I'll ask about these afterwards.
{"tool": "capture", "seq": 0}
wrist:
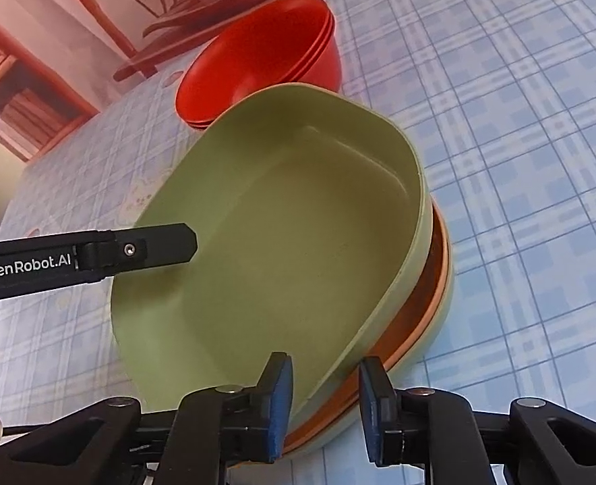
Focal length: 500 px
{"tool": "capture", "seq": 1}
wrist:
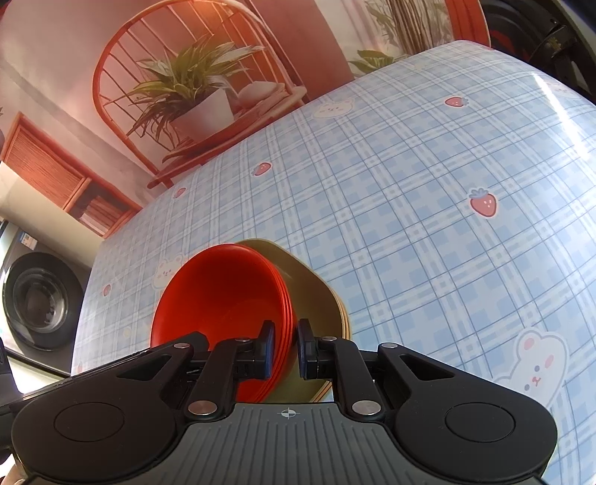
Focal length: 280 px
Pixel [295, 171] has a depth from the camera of 326 millimetres.
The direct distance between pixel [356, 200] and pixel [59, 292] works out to 1522 millimetres.
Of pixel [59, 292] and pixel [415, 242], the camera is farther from pixel [59, 292].
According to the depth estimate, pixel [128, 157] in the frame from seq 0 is 460 millimetres from the camera.
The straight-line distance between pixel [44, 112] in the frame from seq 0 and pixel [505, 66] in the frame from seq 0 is 753 millimetres.
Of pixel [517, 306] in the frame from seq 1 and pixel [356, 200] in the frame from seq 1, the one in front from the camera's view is pixel [517, 306] in the frame from seq 1.
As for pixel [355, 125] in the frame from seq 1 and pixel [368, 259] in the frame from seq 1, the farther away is pixel [355, 125] in the frame from seq 1.
